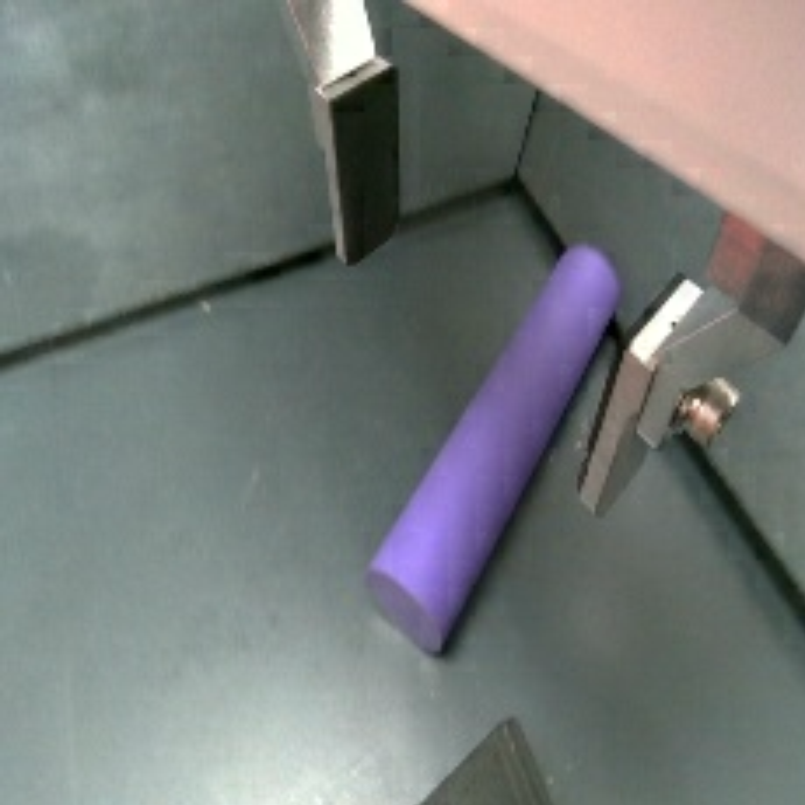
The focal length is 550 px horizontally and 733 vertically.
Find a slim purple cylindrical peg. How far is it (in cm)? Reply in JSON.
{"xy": [425, 572], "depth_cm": 17.7}
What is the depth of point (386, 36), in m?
0.278
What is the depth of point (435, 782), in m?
0.178
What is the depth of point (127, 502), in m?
0.223
